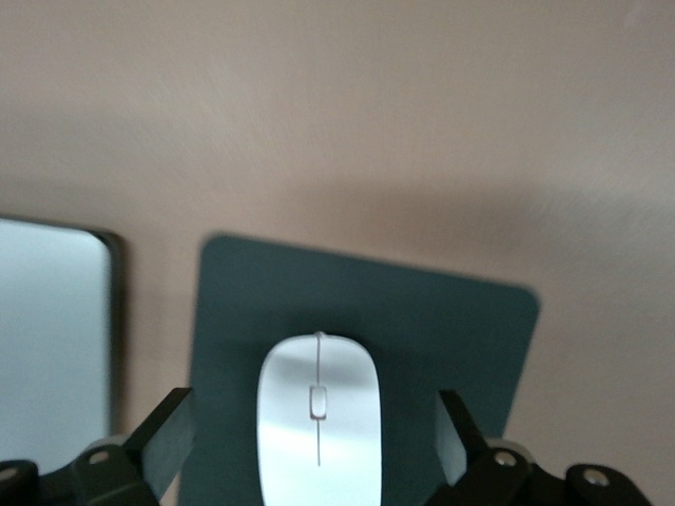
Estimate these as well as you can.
### What is the depth value of the small glossy white oval mouse seen at x=319, y=423? Reply in plain English.
The camera is 0.181 m from the small glossy white oval mouse seen at x=319, y=423.

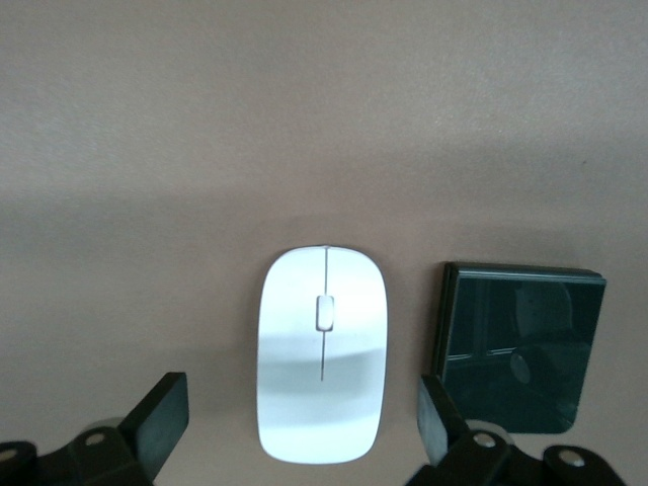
### What is the depth value of the spot at x=269, y=165? Reply in plain English.
The camera is 0.176 m from the spot at x=269, y=165.

